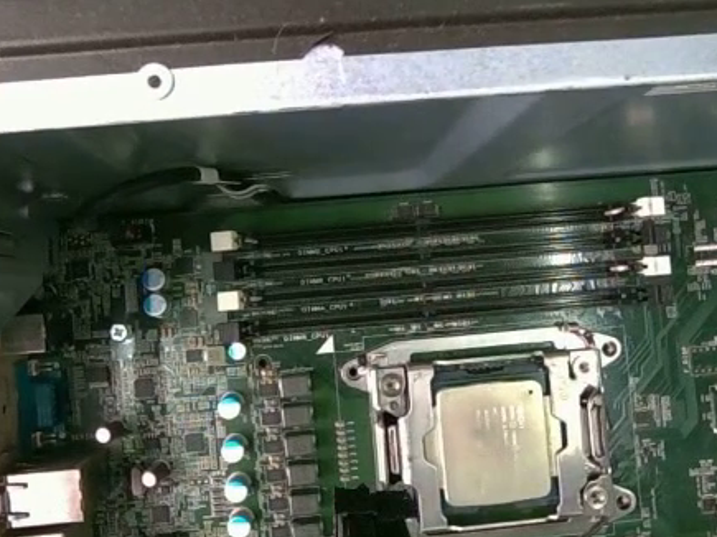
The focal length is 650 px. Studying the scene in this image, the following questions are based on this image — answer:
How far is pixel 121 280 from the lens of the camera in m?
0.229

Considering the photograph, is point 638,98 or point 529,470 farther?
point 529,470

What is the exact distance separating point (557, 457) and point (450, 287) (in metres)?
0.070

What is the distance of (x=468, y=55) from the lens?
0.089m

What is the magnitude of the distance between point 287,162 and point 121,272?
0.085 meters

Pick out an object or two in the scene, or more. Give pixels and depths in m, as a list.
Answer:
- cpu cover (401, 425): 0.229 m

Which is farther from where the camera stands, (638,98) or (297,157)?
(297,157)

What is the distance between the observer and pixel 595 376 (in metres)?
0.236

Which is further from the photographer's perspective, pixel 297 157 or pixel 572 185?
pixel 572 185

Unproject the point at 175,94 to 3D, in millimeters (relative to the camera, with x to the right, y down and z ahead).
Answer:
(-25, -23, 86)

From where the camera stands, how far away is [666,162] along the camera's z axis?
0.746 feet

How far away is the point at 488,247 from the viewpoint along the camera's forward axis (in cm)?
23.8

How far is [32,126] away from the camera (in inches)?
3.34

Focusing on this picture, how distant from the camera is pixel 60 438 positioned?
0.223 metres

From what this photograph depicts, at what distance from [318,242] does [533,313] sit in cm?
8.2

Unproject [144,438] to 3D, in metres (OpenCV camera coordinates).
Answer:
(-0.076, 0.060, 0.227)

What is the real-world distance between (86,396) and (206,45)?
0.177m

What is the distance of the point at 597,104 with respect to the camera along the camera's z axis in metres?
0.142
